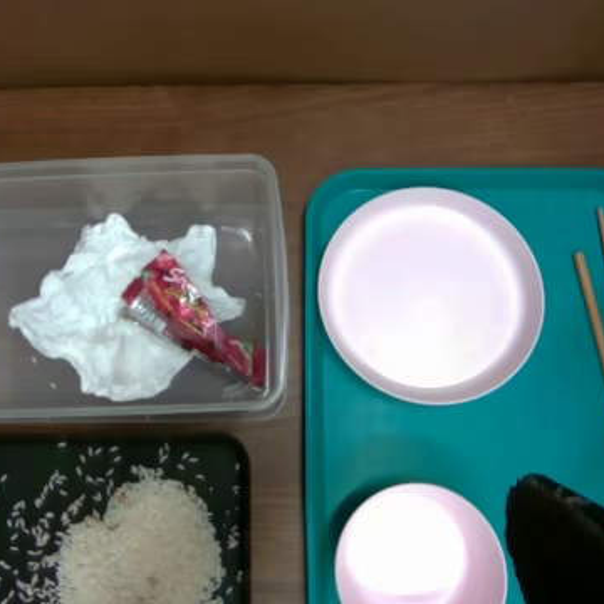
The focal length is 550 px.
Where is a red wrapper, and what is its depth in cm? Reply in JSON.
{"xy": [168, 307], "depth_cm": 42.8}
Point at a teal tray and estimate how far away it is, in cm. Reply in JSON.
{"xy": [537, 428], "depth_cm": 44.7}
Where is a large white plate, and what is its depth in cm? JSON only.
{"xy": [428, 274], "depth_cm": 47.7}
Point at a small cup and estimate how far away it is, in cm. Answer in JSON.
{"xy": [421, 556], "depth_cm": 41.9}
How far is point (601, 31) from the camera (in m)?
0.46
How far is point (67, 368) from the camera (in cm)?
46.9
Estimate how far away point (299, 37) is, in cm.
47.1
